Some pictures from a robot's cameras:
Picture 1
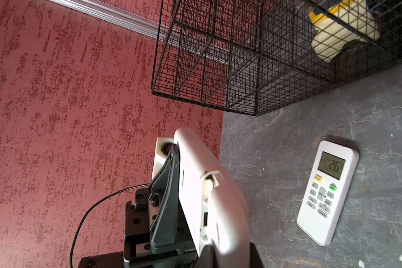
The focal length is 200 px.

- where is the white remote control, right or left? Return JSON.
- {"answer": "right"}
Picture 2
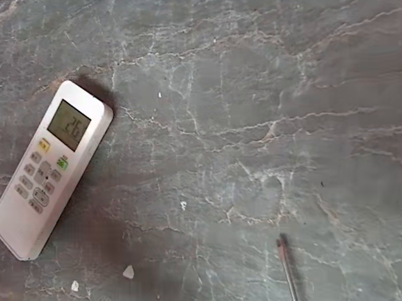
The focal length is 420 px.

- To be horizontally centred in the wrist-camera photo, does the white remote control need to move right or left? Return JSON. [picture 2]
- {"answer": "right"}
